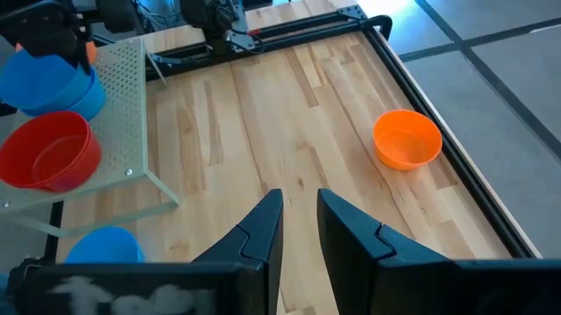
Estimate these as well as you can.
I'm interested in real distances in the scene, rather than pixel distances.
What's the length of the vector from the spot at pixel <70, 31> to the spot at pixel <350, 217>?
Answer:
0.395 metres
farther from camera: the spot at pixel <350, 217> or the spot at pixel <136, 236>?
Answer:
the spot at pixel <136, 236>
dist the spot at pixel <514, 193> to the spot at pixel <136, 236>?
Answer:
1.595 metres
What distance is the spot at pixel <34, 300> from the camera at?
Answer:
0.034 metres
